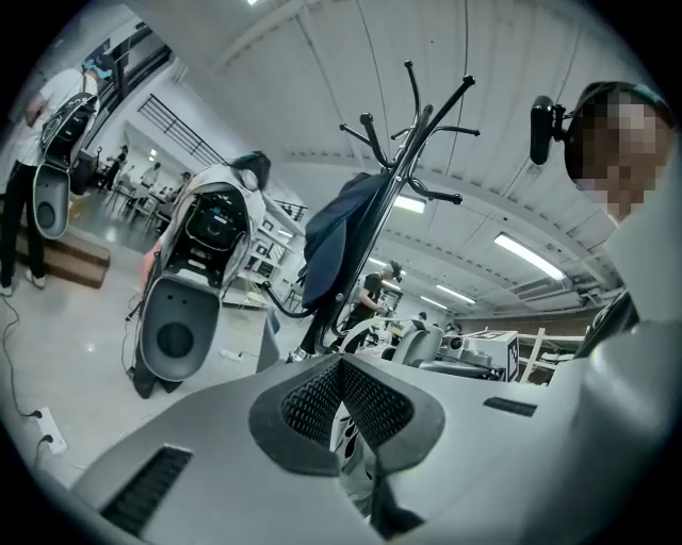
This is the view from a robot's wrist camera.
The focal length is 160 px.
Query: camera to the dark blue jacket near [339, 240] distance pls
Result: 0.23 m
Query: depth of the surface at [422, 232]
Result: 2.97 m
Query: How far is the surface at [331, 212] away from the dark blue jacket near [339, 240]?
Result: 0.05 m
Query: Nearer to camera: the surface at [412, 218], or the surface at [228, 341]?
Result: the surface at [228, 341]
Query: Tell me: the surface at [276, 227] or the surface at [331, 212], which is nearer the camera?
Result: the surface at [331, 212]
Query: Less than 2 m between the lens and the surface at [256, 314]? Return a boolean.
Result: false
Query: Depth estimate for the surface at [464, 234], please.
Result: 2.31 m
